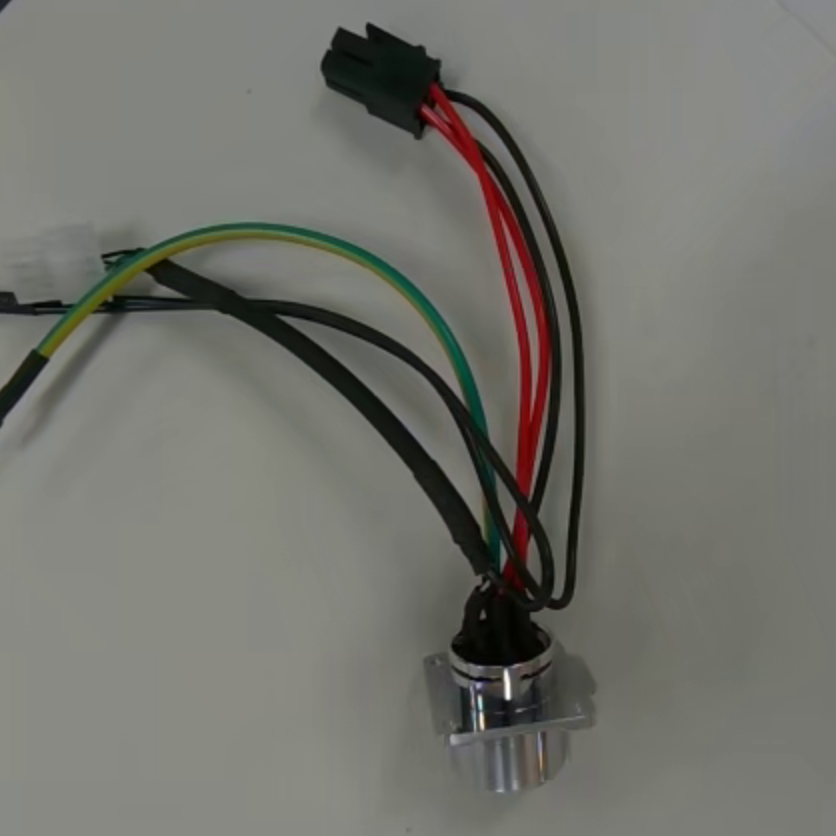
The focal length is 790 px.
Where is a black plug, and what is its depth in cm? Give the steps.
Location: (379, 77)
Edge pixels: (328, 47), (428, 97)
Size in the image = √((428 - 328)² + (97 - 47)²) = 112 px
True size ≈ 2.5 cm
Distance = focal length × true size / size in the image = 790 × 2.5 / 112 = 17.6 cm
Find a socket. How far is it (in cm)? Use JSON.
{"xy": [517, 719], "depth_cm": 15.9}
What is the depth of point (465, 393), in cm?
17.4
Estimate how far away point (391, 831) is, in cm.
18.1
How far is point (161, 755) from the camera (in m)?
0.18
